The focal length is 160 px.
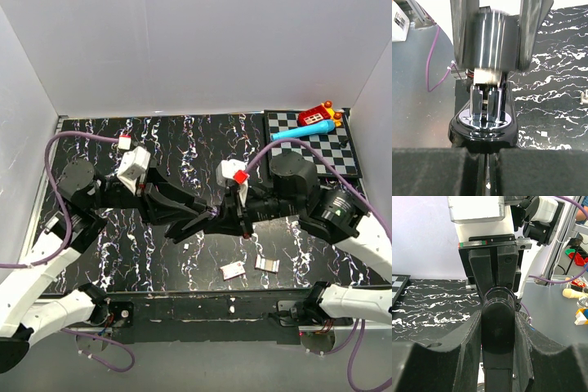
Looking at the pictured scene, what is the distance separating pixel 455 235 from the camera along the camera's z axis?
69.4 cm

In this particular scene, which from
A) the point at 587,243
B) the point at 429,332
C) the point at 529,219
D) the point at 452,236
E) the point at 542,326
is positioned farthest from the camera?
the point at 587,243

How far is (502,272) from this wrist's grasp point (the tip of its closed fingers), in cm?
5.0

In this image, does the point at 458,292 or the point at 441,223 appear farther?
the point at 458,292

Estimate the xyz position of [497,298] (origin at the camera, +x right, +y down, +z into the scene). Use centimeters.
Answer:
(0.6, 0.4, 13.2)

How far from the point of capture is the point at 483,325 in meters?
0.130

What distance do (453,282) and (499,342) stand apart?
70.6 centimetres

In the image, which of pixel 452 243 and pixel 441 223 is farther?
pixel 452 243

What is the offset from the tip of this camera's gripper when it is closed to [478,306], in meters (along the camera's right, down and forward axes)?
(-0.058, 0.037, 0.556)

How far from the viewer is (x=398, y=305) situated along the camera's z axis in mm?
674

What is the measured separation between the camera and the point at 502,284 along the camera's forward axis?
7.23 inches

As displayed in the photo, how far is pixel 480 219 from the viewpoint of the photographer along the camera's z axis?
12.6cm

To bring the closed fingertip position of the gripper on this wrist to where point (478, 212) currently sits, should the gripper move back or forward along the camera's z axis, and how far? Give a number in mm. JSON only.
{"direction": "back", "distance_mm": 30}

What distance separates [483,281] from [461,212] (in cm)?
7.8

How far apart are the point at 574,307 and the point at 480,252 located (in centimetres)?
73.8

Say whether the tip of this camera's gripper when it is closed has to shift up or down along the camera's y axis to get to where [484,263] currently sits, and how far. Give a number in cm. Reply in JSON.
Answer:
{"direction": "up", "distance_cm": 5.1}

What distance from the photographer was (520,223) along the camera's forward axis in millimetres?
261

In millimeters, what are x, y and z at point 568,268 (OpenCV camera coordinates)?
(1111, -362, 2201)

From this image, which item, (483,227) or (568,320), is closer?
(483,227)

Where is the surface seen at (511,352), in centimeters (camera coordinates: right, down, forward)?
(1.8, 5.0, 13.5)

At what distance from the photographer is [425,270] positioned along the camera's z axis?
802 mm

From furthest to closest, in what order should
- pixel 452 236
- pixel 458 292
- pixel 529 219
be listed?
pixel 458 292 > pixel 452 236 > pixel 529 219

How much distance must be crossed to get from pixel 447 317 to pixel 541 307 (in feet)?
1.372

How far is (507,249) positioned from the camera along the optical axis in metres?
0.162

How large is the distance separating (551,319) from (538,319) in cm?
6.1

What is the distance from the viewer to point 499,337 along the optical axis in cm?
13.1

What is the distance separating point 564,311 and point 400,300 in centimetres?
73.3
